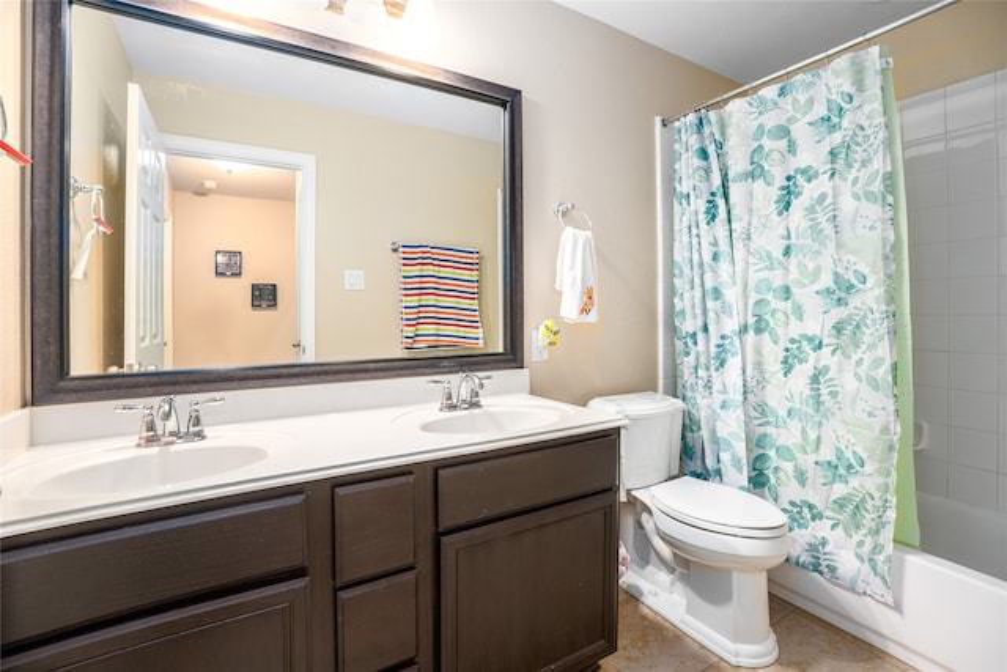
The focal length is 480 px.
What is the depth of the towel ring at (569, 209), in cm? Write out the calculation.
Edge pixels: (554, 214), (591, 219)
True size ~ 15.9 cm
Size in the image = sqrt((591 - 554)**2 + (219 - 214)**2) = 37 px
Depth = focal length * true size / size in the image = 480 * 15.9 / 37 = 206.3 cm
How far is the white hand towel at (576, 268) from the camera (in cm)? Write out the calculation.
Edge pixels: (574, 227), (576, 323)
True size ~ 38.9 cm
Size in the image = sqrt((576 - 574)**2 + (323 - 227)**2) = 96 px
Depth = focal length * true size / size in the image = 480 * 38.9 / 96 = 194.5 cm
